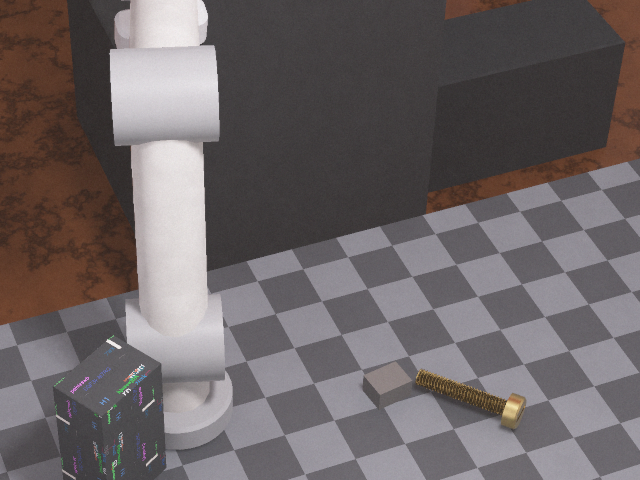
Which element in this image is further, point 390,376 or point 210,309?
point 390,376

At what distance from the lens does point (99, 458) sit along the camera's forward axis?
1712 millimetres

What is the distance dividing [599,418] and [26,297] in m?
1.483

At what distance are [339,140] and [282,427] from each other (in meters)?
0.988

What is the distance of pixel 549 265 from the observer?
2079mm

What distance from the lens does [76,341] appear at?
6.437 ft

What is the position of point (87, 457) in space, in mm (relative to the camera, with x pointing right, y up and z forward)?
(-236, -220, 1727)

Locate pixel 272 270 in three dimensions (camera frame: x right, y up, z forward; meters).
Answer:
(-0.057, -0.037, 2.058)

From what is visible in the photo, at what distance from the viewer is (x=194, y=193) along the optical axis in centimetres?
168.6

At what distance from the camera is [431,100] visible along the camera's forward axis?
2812 millimetres

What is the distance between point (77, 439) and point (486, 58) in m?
1.709

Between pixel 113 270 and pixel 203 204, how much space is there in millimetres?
1485

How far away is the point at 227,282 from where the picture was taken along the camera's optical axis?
2.041m

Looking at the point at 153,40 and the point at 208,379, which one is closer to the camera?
the point at 153,40

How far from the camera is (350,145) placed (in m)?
2.806

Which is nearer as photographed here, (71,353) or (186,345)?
(186,345)

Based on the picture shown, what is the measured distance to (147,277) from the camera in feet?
5.692
